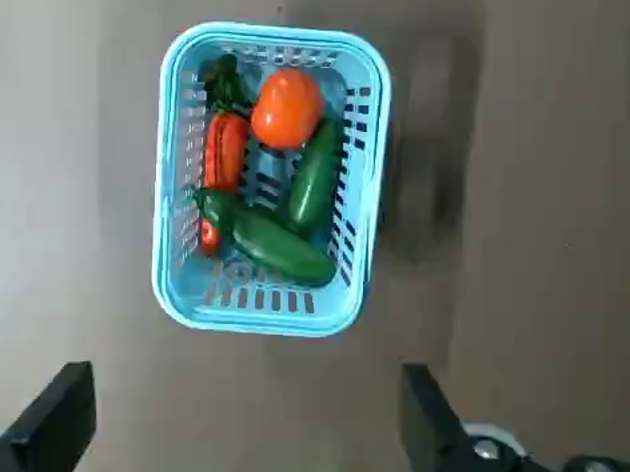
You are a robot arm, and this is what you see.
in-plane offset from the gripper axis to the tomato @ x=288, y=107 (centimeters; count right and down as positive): [2, -9]
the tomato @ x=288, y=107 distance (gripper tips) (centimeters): 39
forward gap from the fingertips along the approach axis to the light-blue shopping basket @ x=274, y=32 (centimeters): 30
